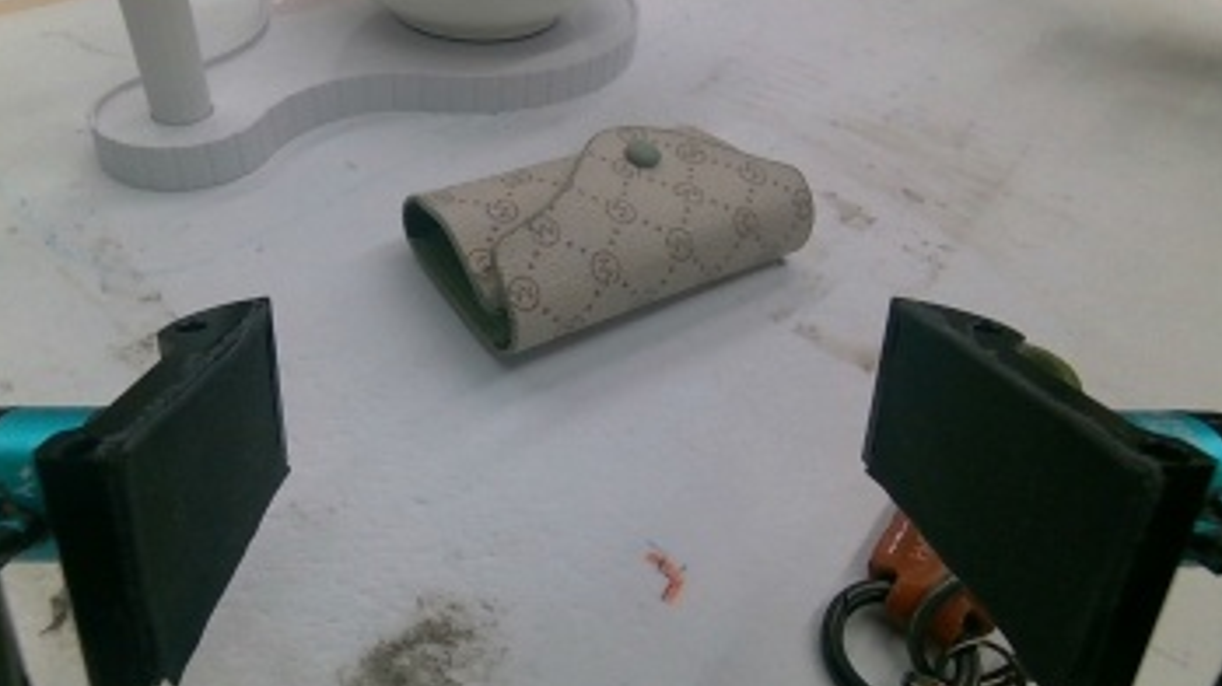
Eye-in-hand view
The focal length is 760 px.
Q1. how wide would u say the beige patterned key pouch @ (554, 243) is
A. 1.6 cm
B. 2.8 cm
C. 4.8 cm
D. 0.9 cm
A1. C

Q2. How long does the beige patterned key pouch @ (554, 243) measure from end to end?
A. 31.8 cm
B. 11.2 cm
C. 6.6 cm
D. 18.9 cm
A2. B

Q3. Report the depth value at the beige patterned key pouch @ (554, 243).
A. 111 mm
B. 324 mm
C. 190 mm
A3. C

